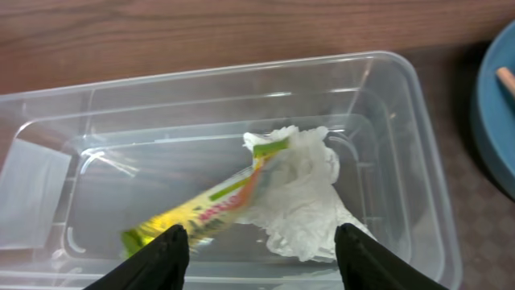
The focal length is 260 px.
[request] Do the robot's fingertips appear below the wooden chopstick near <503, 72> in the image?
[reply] yes
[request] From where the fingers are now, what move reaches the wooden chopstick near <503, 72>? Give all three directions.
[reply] 19.9cm right, 3.2cm up and 14.5cm forward
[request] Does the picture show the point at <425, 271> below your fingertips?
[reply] yes
